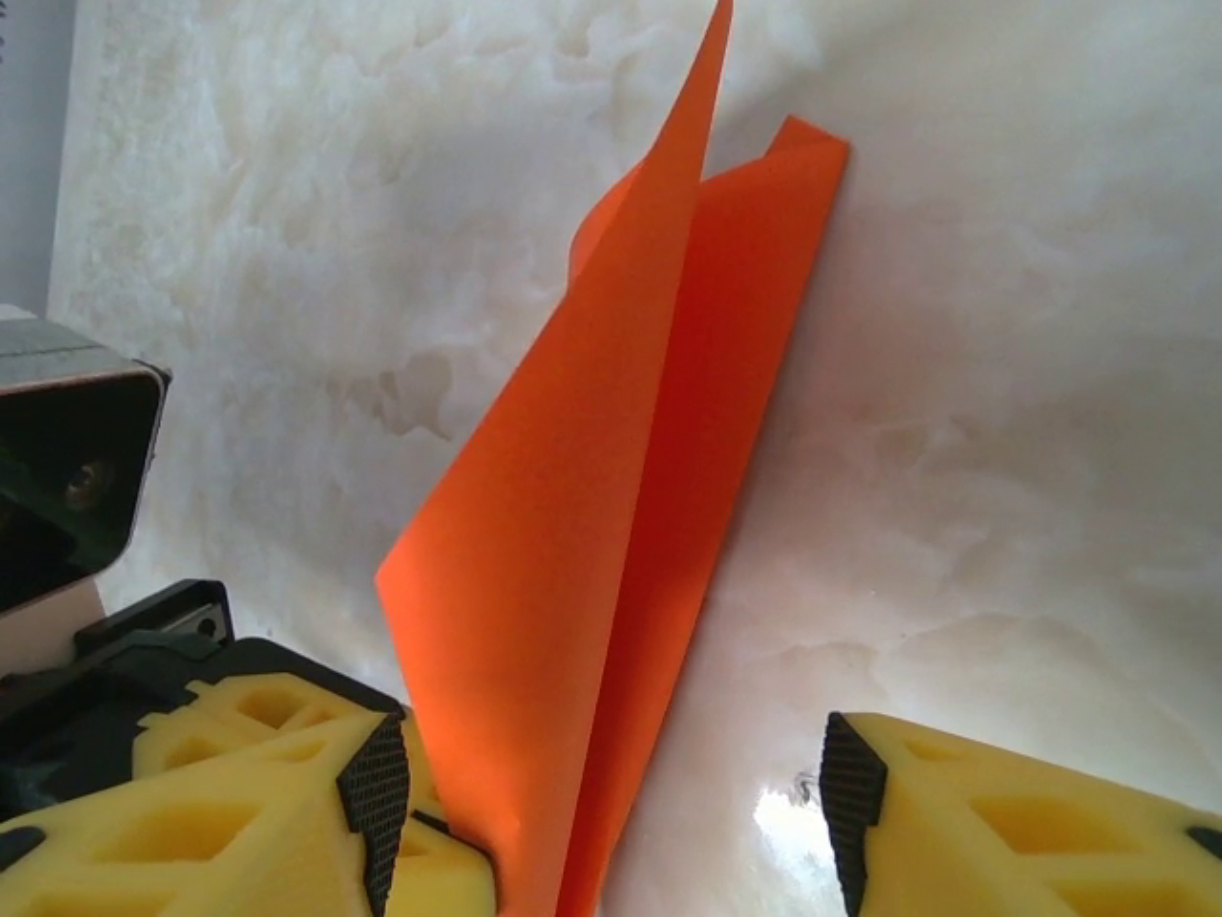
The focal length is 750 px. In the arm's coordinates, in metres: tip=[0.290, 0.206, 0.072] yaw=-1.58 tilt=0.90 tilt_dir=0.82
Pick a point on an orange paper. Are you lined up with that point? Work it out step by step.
Orange paper: pixel (545, 583)
Where the gripper would land, going straight down: (842, 683)
Offset right in the picture ~ -0.018 m
Offset up in the picture ~ 0.020 m
Picture right, in the arm's axes = (cos(yaw), sin(yaw)) = (cos(-1.58), sin(-1.58)) = (-0.009, -1.000)
Picture up, in the arm's axes = (-sin(yaw), cos(yaw)) = (1.000, -0.009)
Move = offset right * picture right + offset up * picture up = -0.018 * (-0.009, -1.000) + 0.020 * (1.000, -0.009) = (0.020, 0.018) m
Target = tip + move = (0.290, 0.206) + (0.020, 0.018) = (0.310, 0.224) m
Length of the move = sqrt(0.020**2 + 0.018**2) = 0.027 m
Lined up (within 0.02 m)? 0.027 >= 0.02, so no
